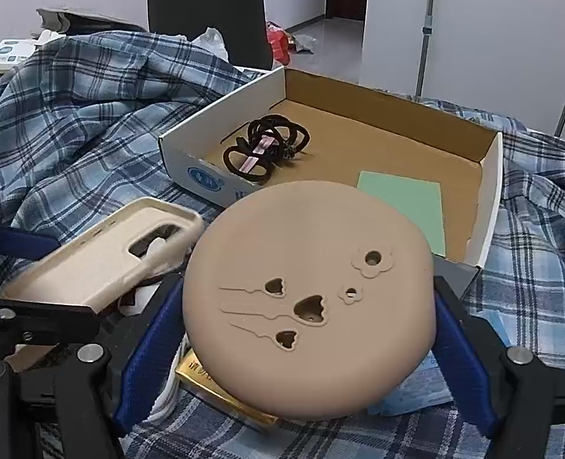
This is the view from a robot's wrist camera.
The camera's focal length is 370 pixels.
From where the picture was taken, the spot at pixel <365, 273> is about 106 mm away.
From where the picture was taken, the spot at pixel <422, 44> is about 1160 mm away.
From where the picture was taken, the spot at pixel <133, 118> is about 359 mm away.
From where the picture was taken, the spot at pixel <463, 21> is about 1029 mm away.
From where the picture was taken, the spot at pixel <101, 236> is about 223 mm away.
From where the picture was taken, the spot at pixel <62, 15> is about 469 mm away.
